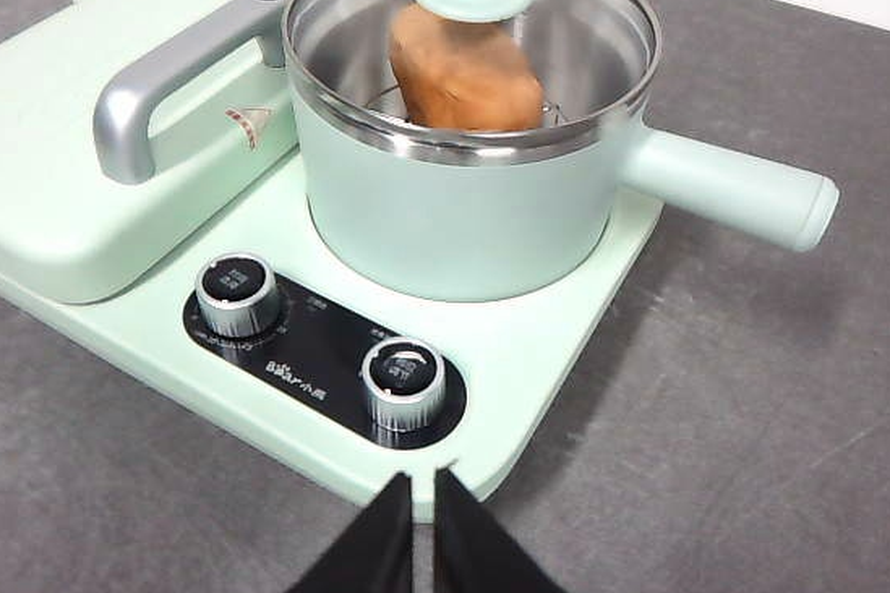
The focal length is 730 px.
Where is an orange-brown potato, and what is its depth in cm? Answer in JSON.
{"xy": [466, 78], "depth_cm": 30.9}
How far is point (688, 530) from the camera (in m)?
0.326
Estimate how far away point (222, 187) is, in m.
0.358
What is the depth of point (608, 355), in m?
0.387
